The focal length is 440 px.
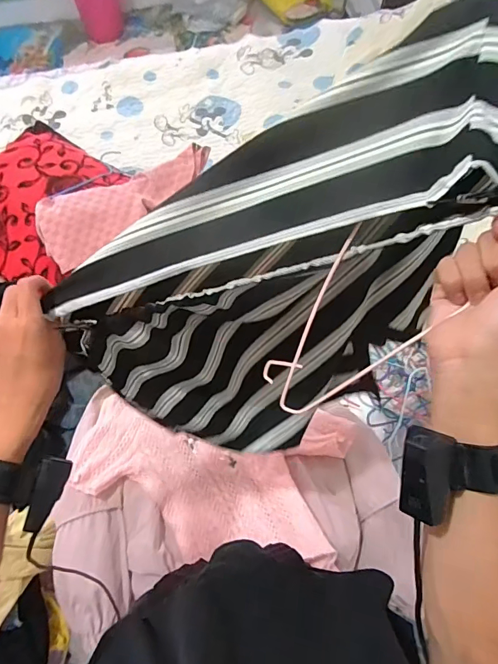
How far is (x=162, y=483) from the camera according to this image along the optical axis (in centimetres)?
80.7

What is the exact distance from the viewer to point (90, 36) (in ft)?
6.926

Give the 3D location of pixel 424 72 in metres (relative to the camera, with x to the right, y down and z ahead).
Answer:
(0.137, -0.204, 0.364)

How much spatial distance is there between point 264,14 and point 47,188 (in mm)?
1746

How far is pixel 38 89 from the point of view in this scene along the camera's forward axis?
1.385 metres

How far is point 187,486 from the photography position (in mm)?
829

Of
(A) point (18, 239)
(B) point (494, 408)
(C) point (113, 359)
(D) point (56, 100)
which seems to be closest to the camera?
(B) point (494, 408)

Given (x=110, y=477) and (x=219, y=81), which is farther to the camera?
(x=219, y=81)

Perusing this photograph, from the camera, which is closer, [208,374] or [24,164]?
[208,374]

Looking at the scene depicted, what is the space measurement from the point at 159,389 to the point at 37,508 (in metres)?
0.191

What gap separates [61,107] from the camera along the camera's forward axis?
136.8cm

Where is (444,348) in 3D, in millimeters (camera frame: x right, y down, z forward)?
(147, 14, 339)

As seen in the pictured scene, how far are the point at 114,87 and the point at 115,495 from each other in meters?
1.256

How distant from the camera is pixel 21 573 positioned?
0.691 metres

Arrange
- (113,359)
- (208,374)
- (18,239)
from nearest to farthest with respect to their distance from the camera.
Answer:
1. (113,359)
2. (208,374)
3. (18,239)

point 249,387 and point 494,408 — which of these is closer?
point 494,408

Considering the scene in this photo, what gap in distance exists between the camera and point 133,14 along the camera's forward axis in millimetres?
2199

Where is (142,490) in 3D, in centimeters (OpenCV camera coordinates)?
(-20.0, 29.8, 79.1)

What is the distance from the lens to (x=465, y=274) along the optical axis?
34.1 centimetres

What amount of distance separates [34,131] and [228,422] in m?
1.078

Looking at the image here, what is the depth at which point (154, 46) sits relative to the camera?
205.9 cm

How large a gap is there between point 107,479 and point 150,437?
11.1cm

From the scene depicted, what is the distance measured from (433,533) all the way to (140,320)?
0.335 meters
